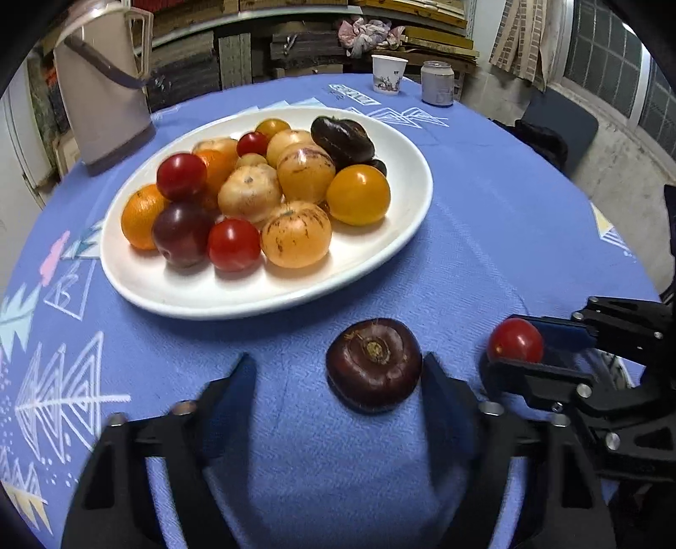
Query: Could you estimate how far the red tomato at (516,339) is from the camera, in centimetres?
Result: 9.9 cm
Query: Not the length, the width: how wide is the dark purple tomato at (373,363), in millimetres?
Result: 42 mm
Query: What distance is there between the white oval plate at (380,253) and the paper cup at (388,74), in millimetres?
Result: 481 mm
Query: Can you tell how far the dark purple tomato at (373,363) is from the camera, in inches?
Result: 4.1 in
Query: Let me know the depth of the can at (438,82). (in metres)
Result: 0.343 m
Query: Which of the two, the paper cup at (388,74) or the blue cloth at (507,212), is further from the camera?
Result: the paper cup
